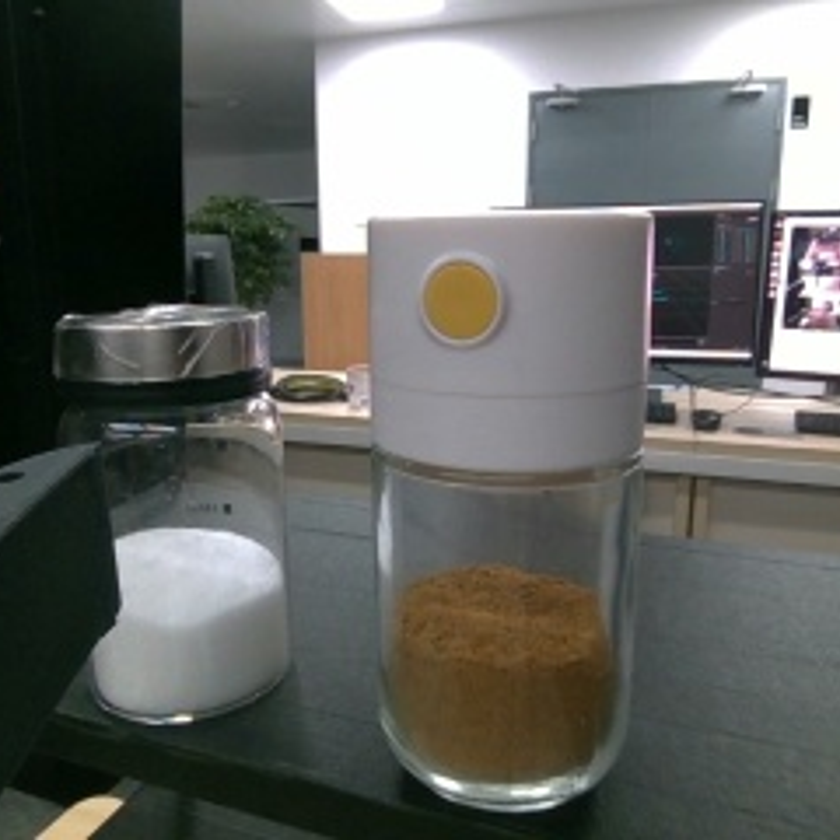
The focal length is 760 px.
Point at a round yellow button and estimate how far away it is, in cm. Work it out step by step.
Location: (463, 295)
Edges: (460, 260), (460, 341)
Apparent size = 341 - 260 = 81 px
Real size ~ 1.5 cm
Distance from the camera = focal length * real size / apparent size = 760 * 1.5 / 81 = 14.1 cm
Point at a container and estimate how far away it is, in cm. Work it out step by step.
Location: (159, 365)
Edges: (155, 306), (204, 716)
Apparent size = sqrt((204 - 155)**2 + (716 - 306)**2) = 413 px
Real size ~ 11.6 cm
Distance from the camera = focal length * real size / apparent size = 760 * 11.6 / 413 = 21.3 cm
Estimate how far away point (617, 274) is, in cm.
15.0
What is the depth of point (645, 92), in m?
3.020
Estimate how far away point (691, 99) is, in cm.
296.6
